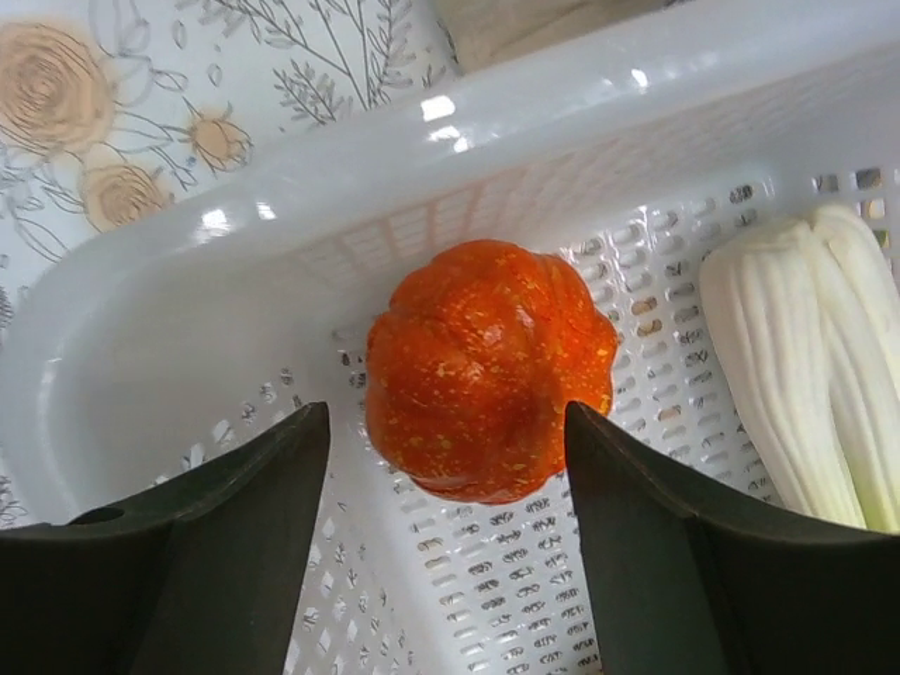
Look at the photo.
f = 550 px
**side-to-side offset of the white basket near <213, 281> from fingertips**
left: 4.5 centimeters

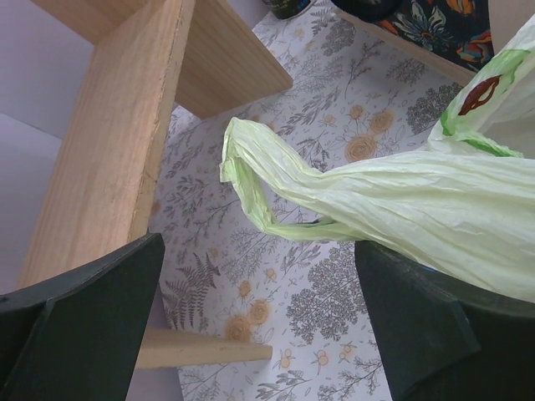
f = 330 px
**side-to-side offset of the handle near <251, 168> from fingertips**
left: 0.3 centimeters

